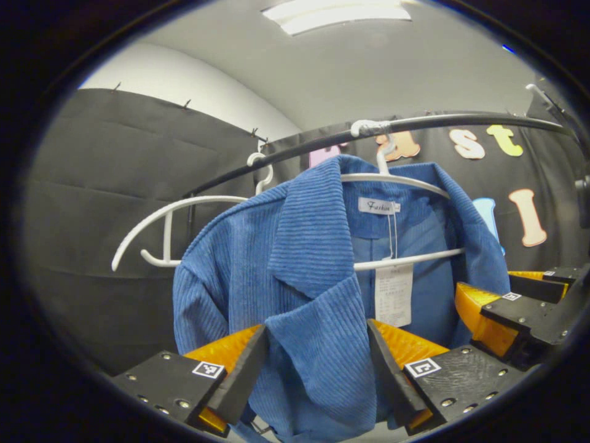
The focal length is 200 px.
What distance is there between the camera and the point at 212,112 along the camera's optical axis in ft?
4.542

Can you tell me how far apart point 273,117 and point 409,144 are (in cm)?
187.8

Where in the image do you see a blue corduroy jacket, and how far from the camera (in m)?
[303,258], 0.138 m

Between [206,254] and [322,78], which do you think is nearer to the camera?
[206,254]

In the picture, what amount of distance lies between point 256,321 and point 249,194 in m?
1.193

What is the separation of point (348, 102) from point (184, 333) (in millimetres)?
2783

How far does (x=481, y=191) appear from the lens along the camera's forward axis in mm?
615

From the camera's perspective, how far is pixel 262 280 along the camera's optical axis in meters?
0.148

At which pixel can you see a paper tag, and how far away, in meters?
(393,295), 0.183 meters

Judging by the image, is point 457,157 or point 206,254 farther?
point 457,157

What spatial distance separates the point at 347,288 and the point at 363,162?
0.158m

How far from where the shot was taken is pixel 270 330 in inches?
5.20

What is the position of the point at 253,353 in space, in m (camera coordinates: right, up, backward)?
(-0.030, -0.098, -0.100)

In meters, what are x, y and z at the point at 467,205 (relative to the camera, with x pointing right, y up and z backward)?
(0.193, 0.021, -0.157)

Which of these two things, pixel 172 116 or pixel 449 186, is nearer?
pixel 449 186

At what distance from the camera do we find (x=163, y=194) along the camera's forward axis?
0.827m

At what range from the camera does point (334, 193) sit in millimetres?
141

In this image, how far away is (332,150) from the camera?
44.48 inches

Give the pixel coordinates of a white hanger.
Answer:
(401, 179)

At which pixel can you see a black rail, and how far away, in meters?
[445,120], 0.159 meters

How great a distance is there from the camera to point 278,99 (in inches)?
84.00
